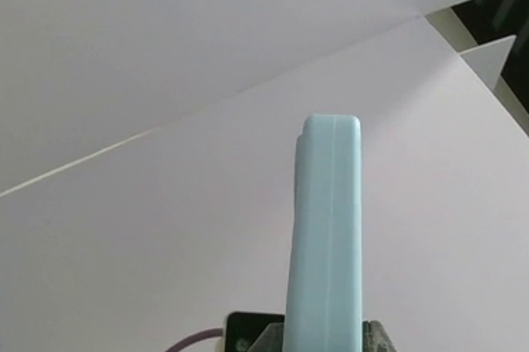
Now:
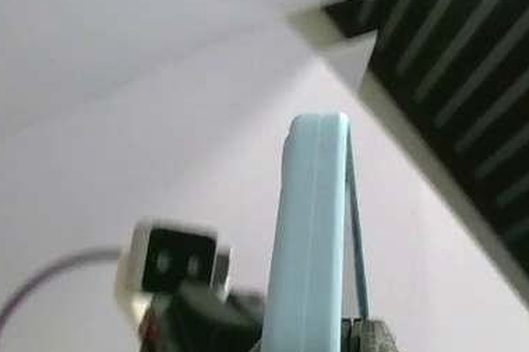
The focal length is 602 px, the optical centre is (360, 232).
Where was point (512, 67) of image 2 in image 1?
out of view
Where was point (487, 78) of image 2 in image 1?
out of view
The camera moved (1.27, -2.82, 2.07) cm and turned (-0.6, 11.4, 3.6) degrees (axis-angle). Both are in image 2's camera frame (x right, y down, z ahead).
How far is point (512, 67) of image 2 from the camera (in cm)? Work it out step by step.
In image 1: out of view, so can't triangulate
Depth ~ 254.1 cm
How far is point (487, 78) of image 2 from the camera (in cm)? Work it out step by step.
In image 1: out of view, so can't triangulate
Depth ~ 267.5 cm
